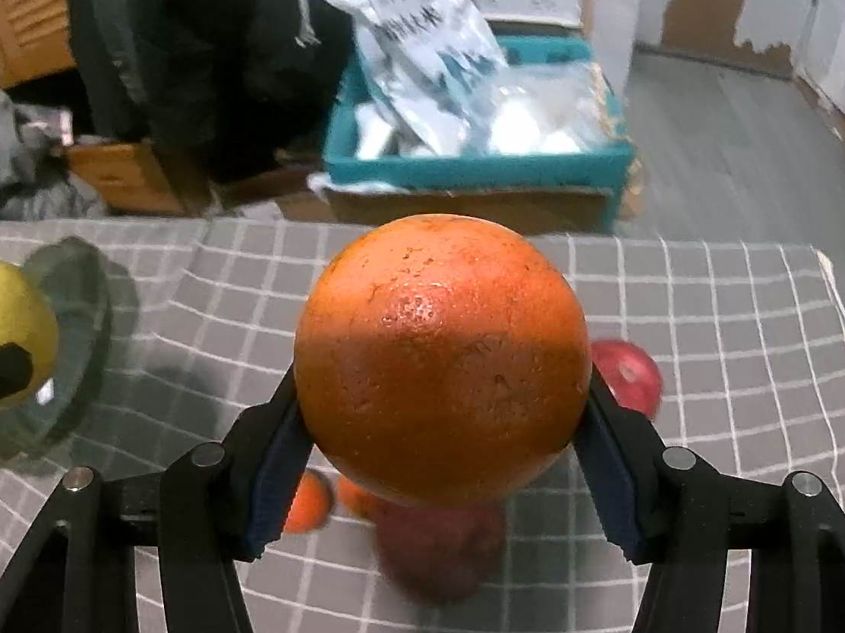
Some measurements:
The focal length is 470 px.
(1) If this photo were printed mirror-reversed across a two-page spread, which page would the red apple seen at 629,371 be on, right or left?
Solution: Left
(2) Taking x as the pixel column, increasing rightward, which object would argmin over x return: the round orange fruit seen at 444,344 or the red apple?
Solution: The round orange fruit
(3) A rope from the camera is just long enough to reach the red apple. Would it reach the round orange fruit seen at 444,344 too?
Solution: Yes
